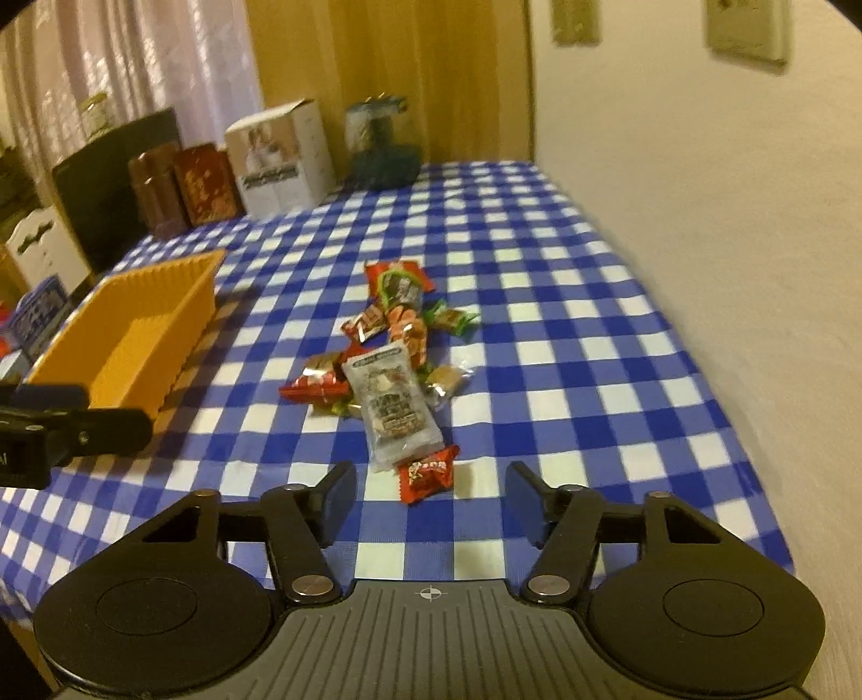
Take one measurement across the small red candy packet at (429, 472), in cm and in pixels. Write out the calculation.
True size ~ 2.2 cm
Endpoints: (424, 457), (436, 492)
Apparent size = sqrt((436 - 424)**2 + (492 - 457)**2) = 37 px
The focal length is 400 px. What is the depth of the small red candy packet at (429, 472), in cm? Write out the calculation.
Depth = focal length * true size / apparent size = 400 * 2.2 / 37 = 23.8 cm
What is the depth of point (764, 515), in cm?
18.0
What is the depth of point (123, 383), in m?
0.35
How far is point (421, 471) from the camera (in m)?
0.24
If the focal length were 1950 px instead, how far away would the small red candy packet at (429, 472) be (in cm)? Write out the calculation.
Depth = focal length * true size / apparent size = 1950 * 2.2 / 37 = 115.9 cm
